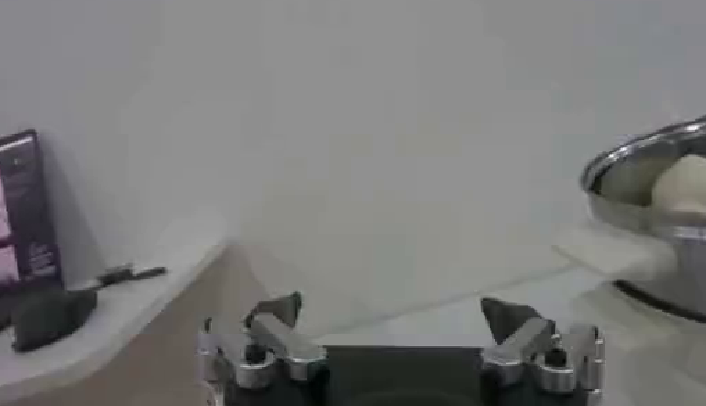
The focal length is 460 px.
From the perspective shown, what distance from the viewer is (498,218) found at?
689 mm

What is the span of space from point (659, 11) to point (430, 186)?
1.264 feet

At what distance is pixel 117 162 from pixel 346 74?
0.392 m

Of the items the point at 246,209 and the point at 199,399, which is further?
the point at 199,399

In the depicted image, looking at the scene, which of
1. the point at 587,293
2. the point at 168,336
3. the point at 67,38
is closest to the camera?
the point at 587,293

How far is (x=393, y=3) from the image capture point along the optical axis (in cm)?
62.9

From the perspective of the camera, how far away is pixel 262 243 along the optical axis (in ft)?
2.440

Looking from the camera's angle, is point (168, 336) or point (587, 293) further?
point (168, 336)

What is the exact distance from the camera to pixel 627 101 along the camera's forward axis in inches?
24.36

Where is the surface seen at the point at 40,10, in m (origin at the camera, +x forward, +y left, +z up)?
(0.691, 0.467, 0.289)

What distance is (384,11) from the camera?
633mm

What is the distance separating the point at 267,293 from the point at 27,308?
33.1 centimetres

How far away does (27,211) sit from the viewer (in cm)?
74.7

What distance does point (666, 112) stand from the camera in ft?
2.016

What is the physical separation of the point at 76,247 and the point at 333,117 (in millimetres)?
485

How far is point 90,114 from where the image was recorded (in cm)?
72.2

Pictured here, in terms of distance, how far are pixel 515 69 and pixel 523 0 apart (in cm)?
9.2

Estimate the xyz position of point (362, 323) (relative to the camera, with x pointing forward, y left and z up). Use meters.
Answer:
(0.760, -0.017, -0.198)

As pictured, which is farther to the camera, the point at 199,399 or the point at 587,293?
the point at 199,399

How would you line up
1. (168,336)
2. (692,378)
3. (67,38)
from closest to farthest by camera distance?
1. (692,378)
2. (67,38)
3. (168,336)

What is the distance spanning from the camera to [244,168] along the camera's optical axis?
2.351 ft

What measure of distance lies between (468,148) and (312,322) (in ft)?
1.246

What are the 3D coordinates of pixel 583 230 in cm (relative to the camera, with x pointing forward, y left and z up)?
(35.5, -18.3, -2.2)
